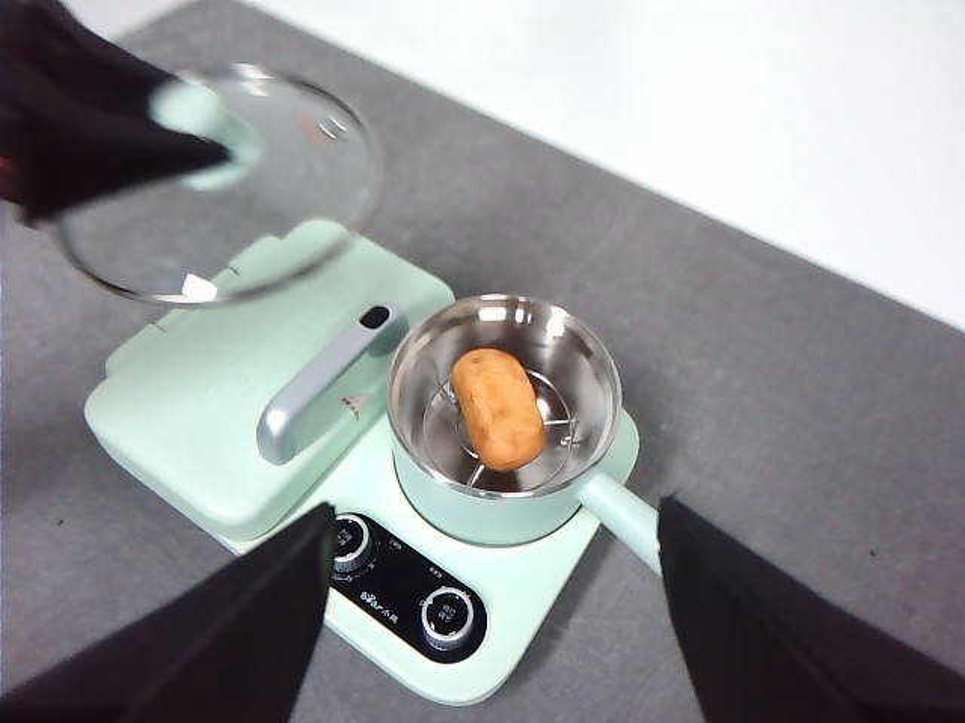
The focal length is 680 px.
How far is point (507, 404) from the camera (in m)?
0.446
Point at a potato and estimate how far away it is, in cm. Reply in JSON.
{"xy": [490, 383], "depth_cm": 45.3}
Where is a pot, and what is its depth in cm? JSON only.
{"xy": [480, 505], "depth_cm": 41.7}
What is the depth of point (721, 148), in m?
0.728
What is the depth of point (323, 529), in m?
0.113
